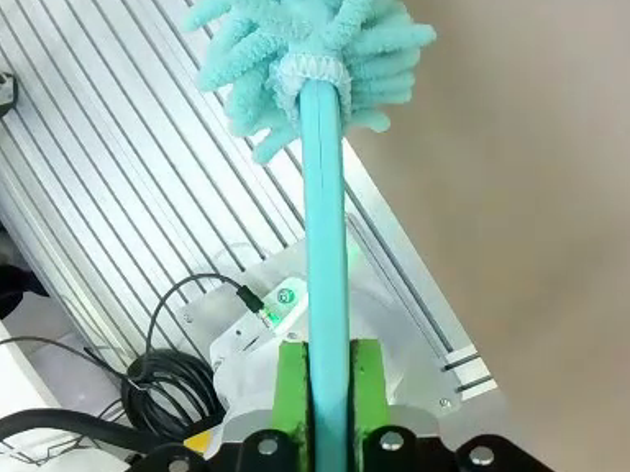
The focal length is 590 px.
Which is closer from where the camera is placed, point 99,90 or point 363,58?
point 363,58

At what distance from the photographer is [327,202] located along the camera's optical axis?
0.13m

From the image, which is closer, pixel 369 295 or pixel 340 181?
pixel 340 181

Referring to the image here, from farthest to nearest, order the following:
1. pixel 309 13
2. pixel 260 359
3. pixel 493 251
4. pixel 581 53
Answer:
pixel 260 359, pixel 493 251, pixel 581 53, pixel 309 13

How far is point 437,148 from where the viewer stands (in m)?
0.38

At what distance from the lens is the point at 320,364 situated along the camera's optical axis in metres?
0.13

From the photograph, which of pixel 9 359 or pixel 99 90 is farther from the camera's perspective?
pixel 9 359

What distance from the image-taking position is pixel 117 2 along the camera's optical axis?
1.817 feet

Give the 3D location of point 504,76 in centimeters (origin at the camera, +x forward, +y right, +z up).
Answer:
(34.9, 12.0, 9.9)

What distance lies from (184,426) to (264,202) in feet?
1.09

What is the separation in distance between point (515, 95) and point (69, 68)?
1.573 ft

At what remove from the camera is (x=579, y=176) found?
357 mm

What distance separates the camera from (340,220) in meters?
0.13

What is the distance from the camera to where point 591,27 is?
0.32m

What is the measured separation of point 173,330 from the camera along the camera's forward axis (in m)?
0.69

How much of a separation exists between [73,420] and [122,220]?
269mm

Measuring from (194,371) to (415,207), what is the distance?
0.40 m

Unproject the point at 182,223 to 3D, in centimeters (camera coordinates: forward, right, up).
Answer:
(62.8, -14.2, 1.3)

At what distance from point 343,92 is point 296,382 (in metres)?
0.07

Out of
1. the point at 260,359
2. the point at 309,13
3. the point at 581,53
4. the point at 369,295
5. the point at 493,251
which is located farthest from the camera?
the point at 369,295

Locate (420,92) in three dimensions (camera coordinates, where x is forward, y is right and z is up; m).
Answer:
(0.369, 0.069, 0.092)

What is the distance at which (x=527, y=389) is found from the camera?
425 millimetres

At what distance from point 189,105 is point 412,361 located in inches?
13.59
